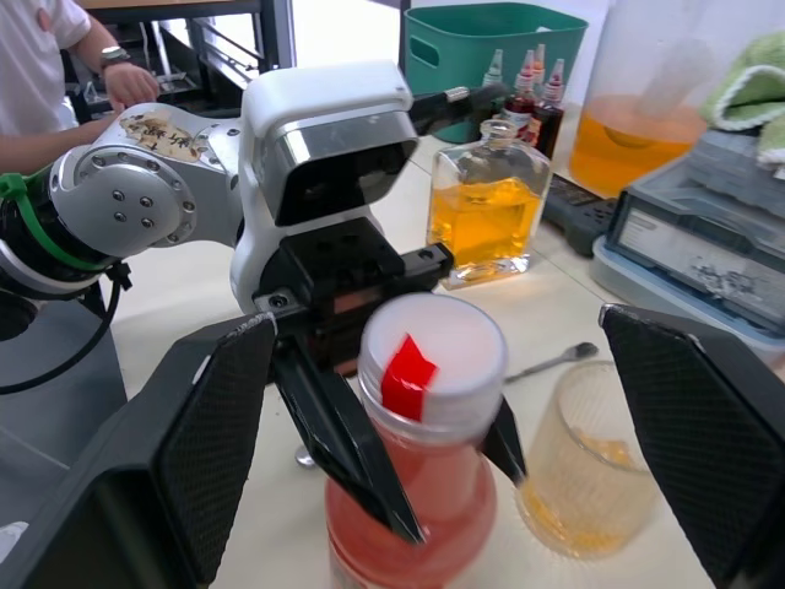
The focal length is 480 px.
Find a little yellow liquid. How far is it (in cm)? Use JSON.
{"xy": [483, 221], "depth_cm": 41.2}
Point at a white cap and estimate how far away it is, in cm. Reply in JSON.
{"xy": [454, 334], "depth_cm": 12.2}
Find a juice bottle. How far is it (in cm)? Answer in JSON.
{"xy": [432, 367], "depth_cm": 11.3}
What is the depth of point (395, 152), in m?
0.139
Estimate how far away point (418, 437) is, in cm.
11.6
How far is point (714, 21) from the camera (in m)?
0.455
